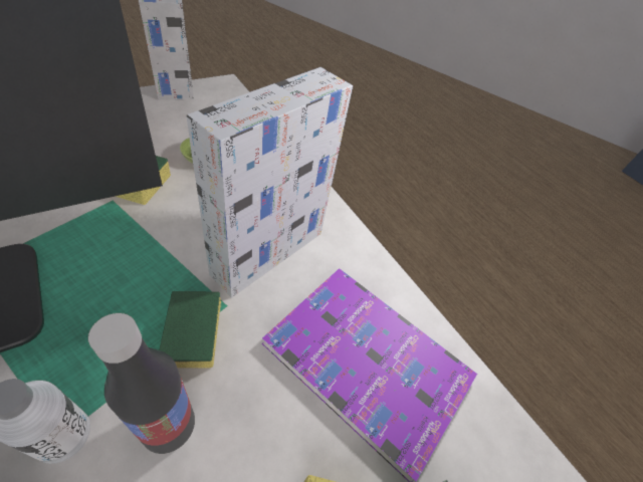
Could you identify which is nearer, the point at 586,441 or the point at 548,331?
the point at 586,441

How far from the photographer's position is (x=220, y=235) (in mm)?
462

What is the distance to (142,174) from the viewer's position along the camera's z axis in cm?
46.7

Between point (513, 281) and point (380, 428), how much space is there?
1541mm

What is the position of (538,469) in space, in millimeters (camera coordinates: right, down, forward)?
(265, 280, 460)

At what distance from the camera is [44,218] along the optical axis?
598mm

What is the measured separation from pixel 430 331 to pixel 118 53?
519mm

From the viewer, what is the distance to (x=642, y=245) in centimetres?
205.1

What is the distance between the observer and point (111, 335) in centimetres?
25.9

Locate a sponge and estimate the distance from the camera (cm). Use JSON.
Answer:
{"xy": [192, 328], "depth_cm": 48.5}

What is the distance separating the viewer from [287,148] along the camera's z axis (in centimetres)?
43.2

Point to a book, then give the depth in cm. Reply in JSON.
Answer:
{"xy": [373, 371], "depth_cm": 49.2}

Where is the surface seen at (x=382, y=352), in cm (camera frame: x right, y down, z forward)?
(8.2, 15.2, 51.1)

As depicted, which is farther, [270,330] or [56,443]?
[270,330]

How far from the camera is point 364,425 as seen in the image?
44.7 cm

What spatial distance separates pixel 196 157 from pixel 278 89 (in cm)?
11.9

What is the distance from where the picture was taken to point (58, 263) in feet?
1.802

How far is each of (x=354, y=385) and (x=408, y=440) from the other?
87 millimetres

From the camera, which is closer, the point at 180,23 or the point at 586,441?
the point at 180,23

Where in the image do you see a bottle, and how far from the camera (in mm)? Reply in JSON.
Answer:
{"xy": [143, 385], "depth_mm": 299}
